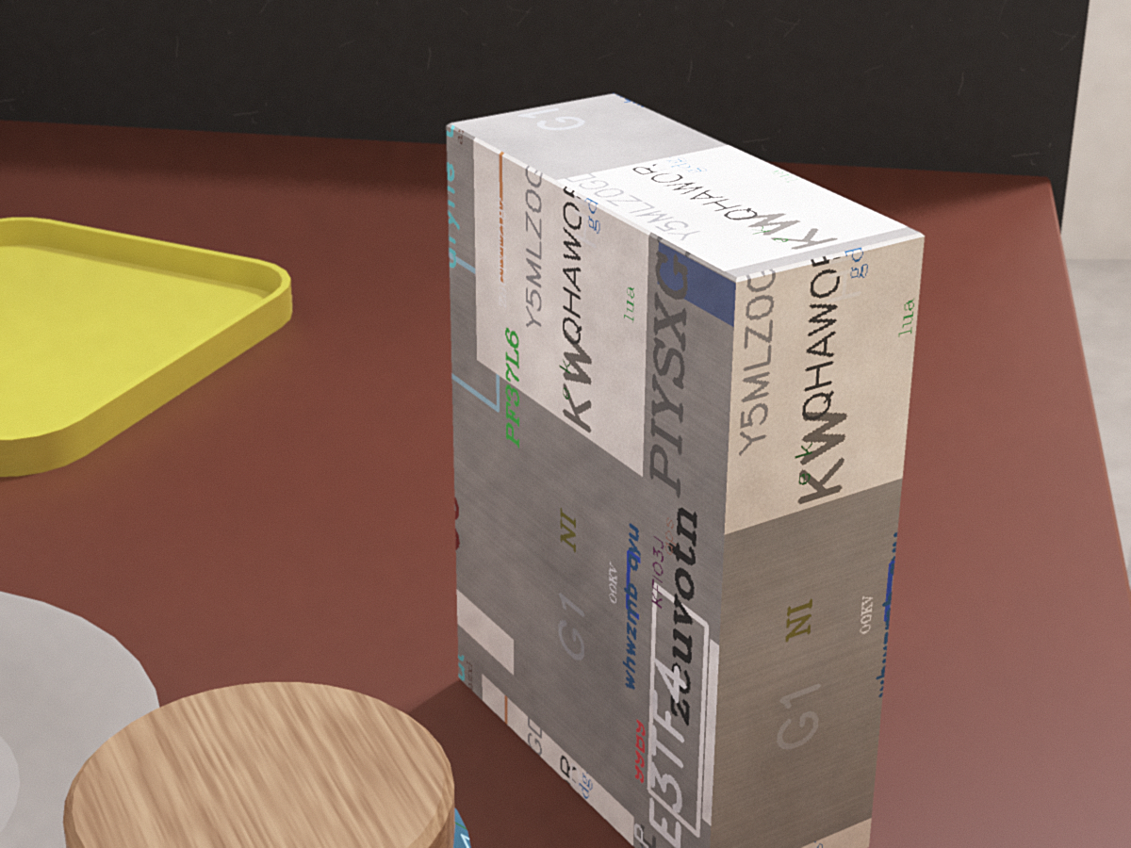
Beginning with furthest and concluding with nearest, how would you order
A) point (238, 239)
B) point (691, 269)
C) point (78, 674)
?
point (238, 239), point (78, 674), point (691, 269)

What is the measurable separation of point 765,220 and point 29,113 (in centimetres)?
82.5

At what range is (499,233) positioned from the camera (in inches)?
22.75

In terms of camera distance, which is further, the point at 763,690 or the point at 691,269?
the point at 763,690

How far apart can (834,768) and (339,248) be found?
54.4 centimetres

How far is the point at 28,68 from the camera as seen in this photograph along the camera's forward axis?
121.9 centimetres

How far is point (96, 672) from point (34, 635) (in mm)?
35

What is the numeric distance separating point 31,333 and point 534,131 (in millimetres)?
428

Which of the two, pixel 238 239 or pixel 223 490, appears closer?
pixel 223 490

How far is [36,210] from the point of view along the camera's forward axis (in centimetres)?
109.2

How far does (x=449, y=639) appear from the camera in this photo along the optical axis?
2.299 ft

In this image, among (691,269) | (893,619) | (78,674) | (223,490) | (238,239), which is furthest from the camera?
(238,239)

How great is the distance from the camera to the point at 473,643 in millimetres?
661

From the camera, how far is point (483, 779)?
62.7 cm

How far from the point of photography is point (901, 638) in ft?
2.306

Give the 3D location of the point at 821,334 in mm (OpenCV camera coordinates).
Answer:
(65, -23, 503)

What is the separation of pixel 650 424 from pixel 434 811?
0.165 metres

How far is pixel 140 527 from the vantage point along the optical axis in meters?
0.772

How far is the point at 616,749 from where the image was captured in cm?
59.1

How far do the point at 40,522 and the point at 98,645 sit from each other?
132 mm

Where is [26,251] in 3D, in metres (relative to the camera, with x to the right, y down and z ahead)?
(-0.280, -0.090, 1.028)

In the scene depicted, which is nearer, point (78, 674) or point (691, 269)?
point (691, 269)

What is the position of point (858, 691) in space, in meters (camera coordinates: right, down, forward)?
(0.084, 0.076, 0.566)
